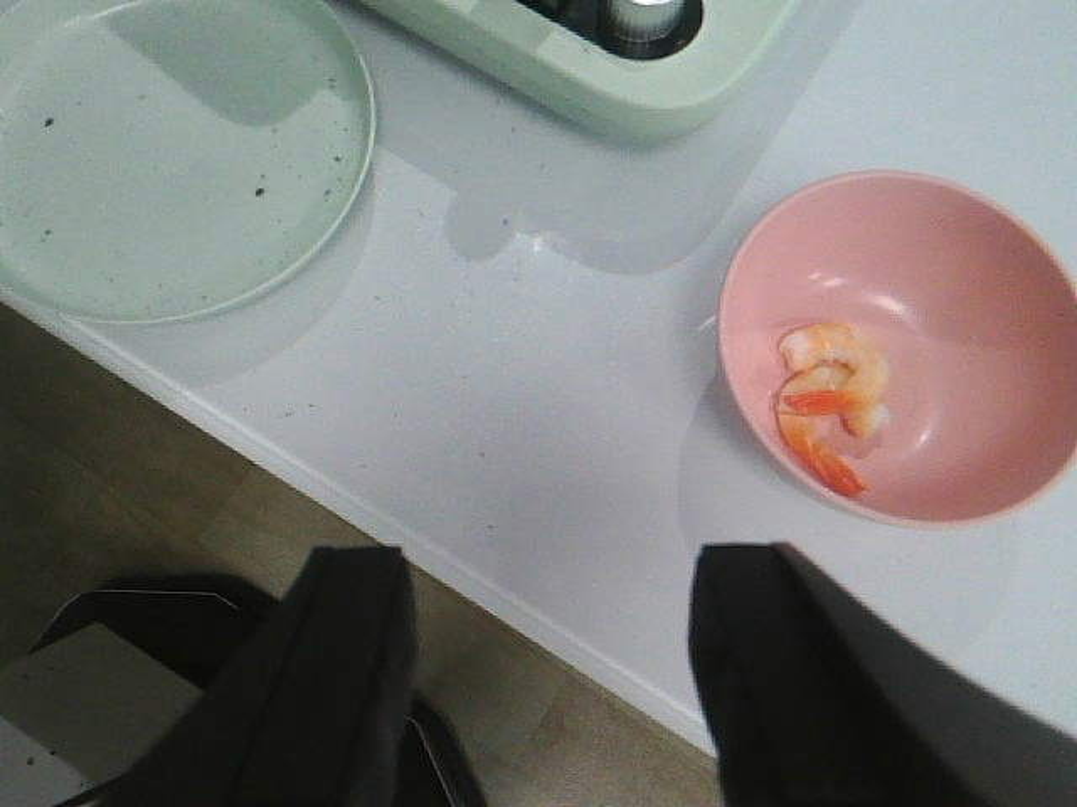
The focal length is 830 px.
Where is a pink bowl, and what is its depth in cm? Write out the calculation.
Pixel: (1010, 269)
Opposite edges: (896, 172), (896, 520)
Span in pixels = 520 - 172 = 348 px
Physical span ~ 13.0 cm
Depth = focal length * physical span / span in pixels = 830 * 13.0 / 348 = 31.0 cm
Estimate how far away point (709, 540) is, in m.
0.33
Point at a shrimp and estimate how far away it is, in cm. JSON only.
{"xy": [827, 399], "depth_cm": 32.8}
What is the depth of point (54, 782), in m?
0.65
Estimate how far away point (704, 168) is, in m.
0.38
